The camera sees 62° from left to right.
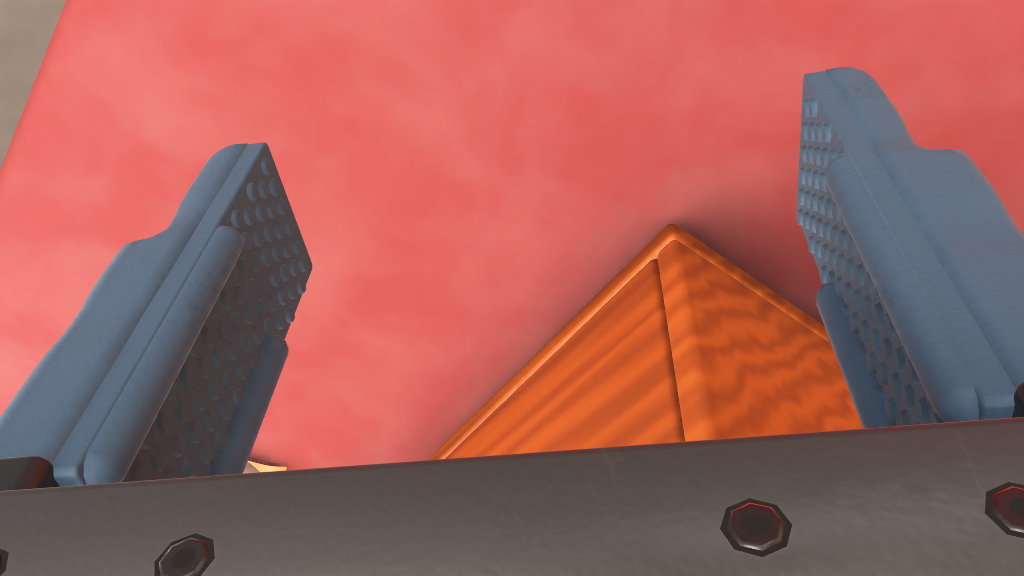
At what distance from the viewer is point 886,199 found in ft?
0.348

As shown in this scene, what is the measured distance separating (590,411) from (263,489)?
263 mm

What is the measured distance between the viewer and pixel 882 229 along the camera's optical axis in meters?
0.102

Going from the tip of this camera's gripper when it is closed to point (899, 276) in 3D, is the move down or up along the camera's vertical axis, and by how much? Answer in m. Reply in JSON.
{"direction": "down", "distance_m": 0.018}

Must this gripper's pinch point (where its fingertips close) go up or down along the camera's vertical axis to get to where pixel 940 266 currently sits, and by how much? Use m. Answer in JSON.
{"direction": "down", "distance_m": 0.017}

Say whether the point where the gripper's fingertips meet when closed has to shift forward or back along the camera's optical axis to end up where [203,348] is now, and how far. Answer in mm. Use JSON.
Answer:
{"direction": "back", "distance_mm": 32}

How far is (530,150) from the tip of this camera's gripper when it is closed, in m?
0.188

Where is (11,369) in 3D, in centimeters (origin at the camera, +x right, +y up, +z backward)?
(-25.0, -4.1, -42.5)

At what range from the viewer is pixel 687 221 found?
1.159 ft

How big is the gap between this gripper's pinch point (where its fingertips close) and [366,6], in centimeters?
18.1

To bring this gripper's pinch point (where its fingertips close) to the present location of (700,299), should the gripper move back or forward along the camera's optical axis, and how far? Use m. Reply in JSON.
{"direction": "forward", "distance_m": 0.165}

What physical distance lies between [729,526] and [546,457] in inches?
0.61

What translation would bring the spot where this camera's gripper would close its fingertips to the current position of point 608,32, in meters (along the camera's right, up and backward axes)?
(0.031, 0.072, -0.154)

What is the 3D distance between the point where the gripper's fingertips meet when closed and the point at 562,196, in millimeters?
198

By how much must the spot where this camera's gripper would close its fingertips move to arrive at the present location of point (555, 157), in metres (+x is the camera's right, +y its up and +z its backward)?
(0.013, 0.032, -0.186)

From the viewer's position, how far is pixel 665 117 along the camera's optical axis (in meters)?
0.325

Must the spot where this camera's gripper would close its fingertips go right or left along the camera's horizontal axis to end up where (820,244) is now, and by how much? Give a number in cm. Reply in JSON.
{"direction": "right", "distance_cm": 4.5}

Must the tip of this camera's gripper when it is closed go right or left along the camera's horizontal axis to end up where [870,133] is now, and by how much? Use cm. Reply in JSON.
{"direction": "right", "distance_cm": 4.6}

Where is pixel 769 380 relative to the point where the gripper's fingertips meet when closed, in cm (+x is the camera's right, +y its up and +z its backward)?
(8.9, -5.3, -15.6)
